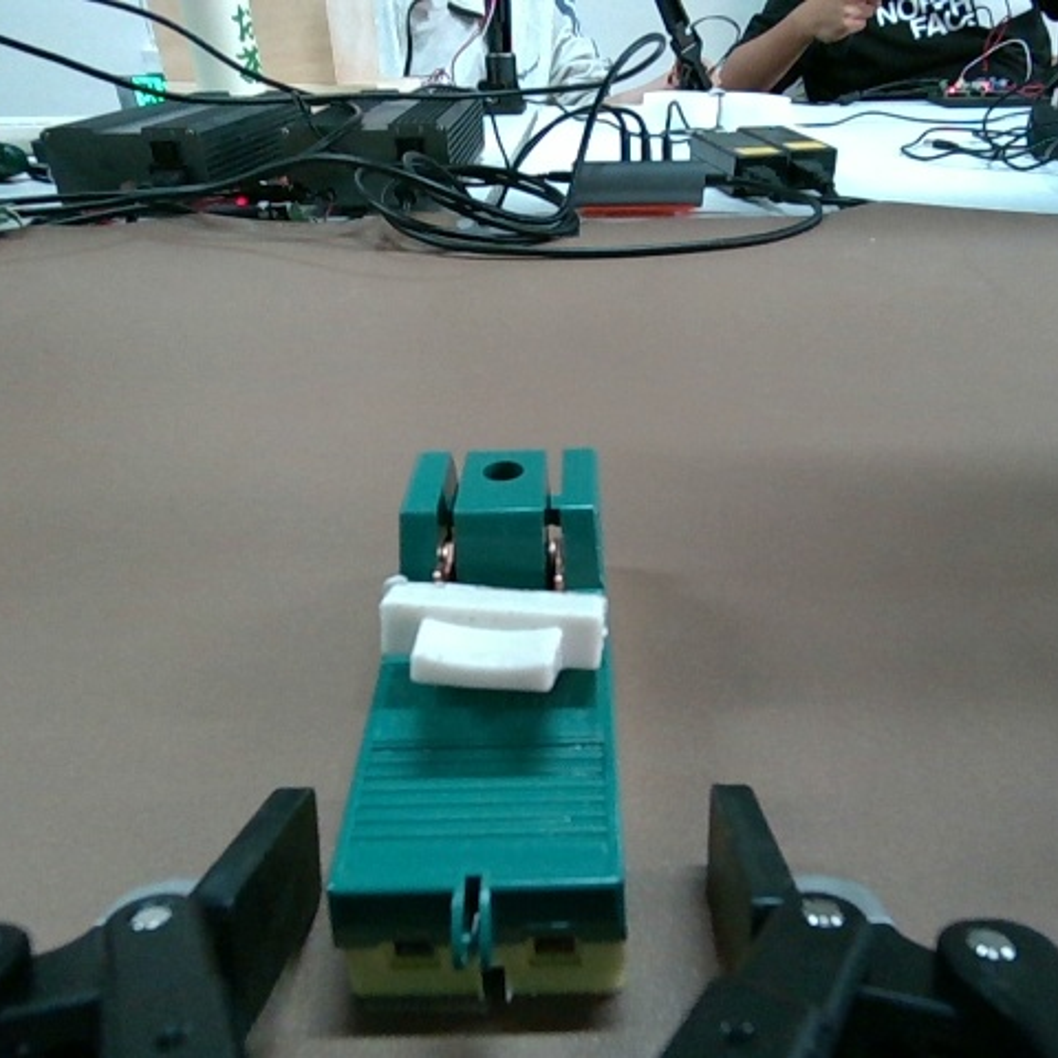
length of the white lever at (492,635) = 37 mm
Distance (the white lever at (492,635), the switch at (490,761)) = 20 mm
